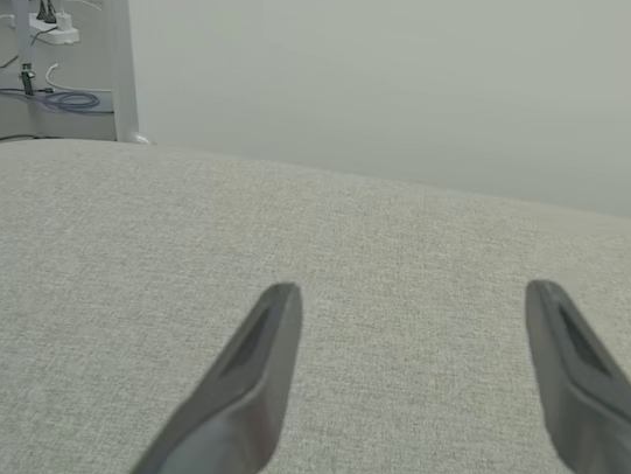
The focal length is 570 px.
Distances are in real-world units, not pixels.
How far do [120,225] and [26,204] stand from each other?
0.070 meters

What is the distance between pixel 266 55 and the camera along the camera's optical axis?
676mm

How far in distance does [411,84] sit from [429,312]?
0.413 m

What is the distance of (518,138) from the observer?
664 mm

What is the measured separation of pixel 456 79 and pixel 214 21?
0.925 feet

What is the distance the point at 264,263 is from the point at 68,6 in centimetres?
222.9

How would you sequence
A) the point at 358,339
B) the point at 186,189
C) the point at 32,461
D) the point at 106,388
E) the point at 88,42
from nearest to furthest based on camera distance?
the point at 32,461 < the point at 106,388 < the point at 358,339 < the point at 186,189 < the point at 88,42

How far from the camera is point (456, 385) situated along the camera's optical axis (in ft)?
0.868

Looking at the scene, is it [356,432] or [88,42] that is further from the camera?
[88,42]

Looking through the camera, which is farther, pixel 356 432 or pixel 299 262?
pixel 299 262

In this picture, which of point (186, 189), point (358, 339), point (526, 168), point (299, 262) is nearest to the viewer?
point (358, 339)

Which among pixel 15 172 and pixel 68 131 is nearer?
pixel 15 172

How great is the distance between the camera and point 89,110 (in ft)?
4.835

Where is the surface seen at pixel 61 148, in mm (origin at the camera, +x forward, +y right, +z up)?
(475, -197, 69)

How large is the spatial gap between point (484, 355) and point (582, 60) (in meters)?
0.459

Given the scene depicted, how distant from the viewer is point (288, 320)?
0.321 ft

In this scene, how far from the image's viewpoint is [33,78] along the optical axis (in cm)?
155.4

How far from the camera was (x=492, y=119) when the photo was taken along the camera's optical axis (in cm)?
65.9

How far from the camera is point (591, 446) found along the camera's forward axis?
0.235 feet

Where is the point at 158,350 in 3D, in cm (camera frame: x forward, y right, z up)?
(27.6, -7.3, -5.4)

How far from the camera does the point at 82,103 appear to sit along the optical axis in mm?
1506

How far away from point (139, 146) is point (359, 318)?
282mm

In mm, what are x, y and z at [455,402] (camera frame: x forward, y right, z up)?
(256, 65, -77)
